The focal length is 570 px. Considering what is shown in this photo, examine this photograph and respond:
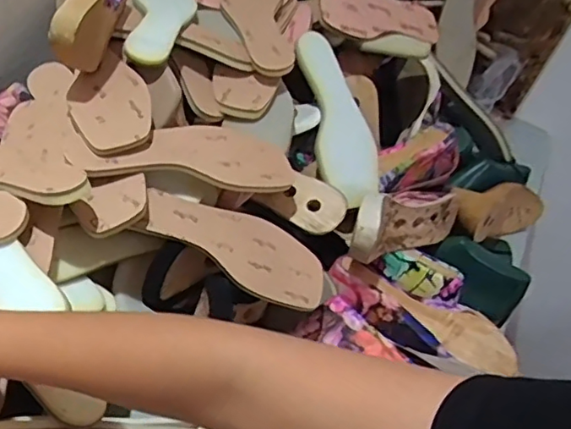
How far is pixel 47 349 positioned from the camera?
34.1 centimetres

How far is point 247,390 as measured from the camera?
1.042 feet

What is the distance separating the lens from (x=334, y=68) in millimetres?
772

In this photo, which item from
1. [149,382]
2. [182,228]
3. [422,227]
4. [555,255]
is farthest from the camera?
[555,255]

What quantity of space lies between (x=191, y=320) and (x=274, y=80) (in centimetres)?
42.3

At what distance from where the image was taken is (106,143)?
544 mm

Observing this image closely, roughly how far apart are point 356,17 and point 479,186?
340 mm

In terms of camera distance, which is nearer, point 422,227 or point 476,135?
point 422,227

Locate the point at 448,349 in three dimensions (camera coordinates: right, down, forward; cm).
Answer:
(17.0, 14.5, 63.8)

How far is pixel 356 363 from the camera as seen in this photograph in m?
0.314

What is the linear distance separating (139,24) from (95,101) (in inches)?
6.08

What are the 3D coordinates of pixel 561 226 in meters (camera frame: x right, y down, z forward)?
(0.665, 0.033, 1.531)

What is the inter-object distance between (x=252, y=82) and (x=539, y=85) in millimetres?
667

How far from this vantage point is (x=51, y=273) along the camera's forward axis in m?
0.501

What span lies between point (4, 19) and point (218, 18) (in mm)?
275

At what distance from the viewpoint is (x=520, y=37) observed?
1170 millimetres

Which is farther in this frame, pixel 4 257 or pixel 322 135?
pixel 322 135

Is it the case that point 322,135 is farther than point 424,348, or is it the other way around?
point 322,135

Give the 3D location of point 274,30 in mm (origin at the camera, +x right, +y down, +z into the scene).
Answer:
(-18, -231, 739)

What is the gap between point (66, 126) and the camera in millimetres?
577

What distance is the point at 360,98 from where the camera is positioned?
2.602ft

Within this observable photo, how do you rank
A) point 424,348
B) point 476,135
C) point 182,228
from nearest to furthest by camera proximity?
point 182,228
point 424,348
point 476,135

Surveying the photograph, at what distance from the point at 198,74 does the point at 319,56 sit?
6.37 inches
